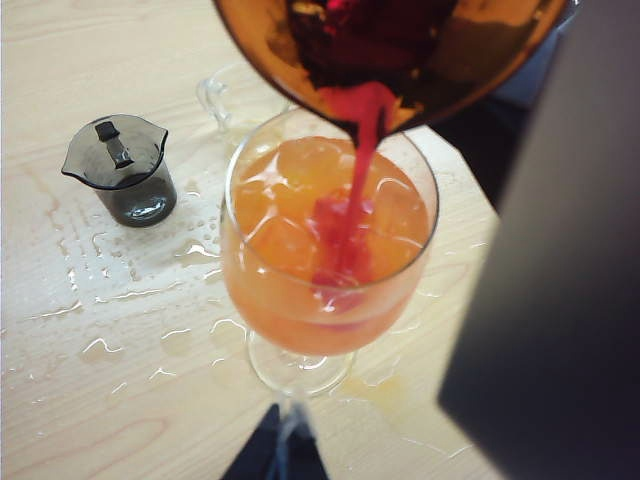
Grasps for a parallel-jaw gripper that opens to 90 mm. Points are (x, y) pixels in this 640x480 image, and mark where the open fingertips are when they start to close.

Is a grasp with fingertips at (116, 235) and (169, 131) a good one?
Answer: Yes

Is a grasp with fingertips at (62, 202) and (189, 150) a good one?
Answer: Yes

